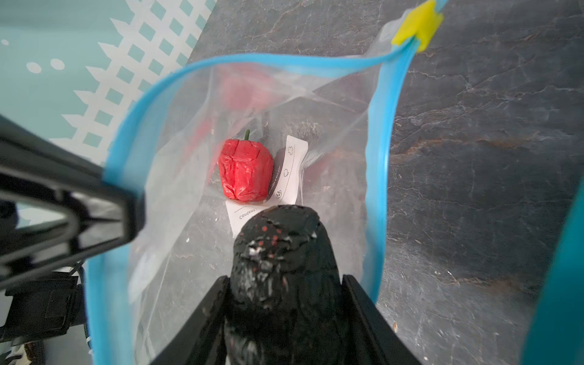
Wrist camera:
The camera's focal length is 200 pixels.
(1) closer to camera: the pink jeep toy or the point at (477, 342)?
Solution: can't see any pink jeep toy
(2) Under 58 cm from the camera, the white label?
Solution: yes
